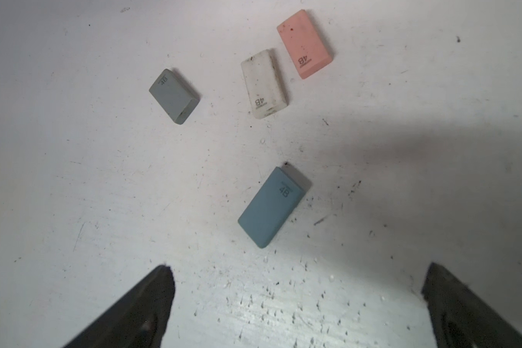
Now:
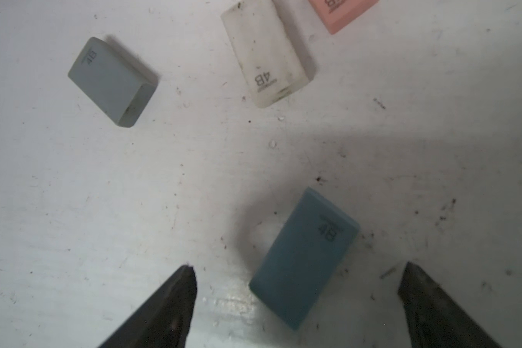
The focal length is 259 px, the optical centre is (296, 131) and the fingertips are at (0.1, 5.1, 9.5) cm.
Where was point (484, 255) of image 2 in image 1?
[373, 214]
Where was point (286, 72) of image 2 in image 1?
[272, 99]
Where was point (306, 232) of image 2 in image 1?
[272, 191]
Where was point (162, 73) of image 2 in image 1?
[203, 94]
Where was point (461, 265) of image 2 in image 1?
[360, 219]
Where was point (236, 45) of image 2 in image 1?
[247, 81]
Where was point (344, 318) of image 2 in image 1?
[291, 248]
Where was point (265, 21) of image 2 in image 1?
[265, 68]
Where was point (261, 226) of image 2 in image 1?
[249, 190]
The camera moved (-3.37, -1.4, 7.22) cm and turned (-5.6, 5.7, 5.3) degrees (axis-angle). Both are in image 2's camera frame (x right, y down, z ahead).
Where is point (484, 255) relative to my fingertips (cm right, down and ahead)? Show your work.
In image 1: (373, 214)
Lens distortion: small
Without the rotation = (373, 214) rotated by (5.6, -5.7, -5.3) degrees = (350, 179)
Disparity in x = 350 - 484 = -134 px
Pixels from centre = 350 - 296 = 54 px
Depth = (focal length * move right - pixels from centre * move ahead) / disparity = (259 * (-3.37) - 54 * 7.22) / (-134) = (-872.83 - 389.88) / (-134) = -1262.71 / (-134) = 9.4 cm
Right of the camera: about 6.8 cm
Down from the camera: about 4.2 cm
From the fingertips = (right, down, depth) - fingertips = (6.8, 4.2, 9.4) - (0.1, 5.1, 9.5) = (6.7, -0.9, -0.1) cm
Between the fingers? no
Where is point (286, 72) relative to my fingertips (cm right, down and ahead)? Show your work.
In image 1: (272, 99)
Lens distortion: small
Without the rotation = (272, 99) rotated by (5.6, -5.7, -5.3) degrees = (241, 76)
Disparity in x = 241 - 286 = -45 px
Pixels from centre = 241 - 296 = -55 px
Depth = (focal length * move right - pixels from centre * move ahead) / disparity = (259 * (-3.37) - (-55) * 7.22) / (-45) = (-872.83 - (-397.1)) / (-45) = -475.73 / (-45) = 10.6 cm
Right of the camera: about -0.4 cm
Down from the camera: about -2.2 cm
From the fingertips = (right, down, depth) - fingertips = (-0.4, -2.2, 10.6) - (0.1, 5.1, 9.5) = (-0.5, -7.3, 1.1) cm
Between the fingers? no
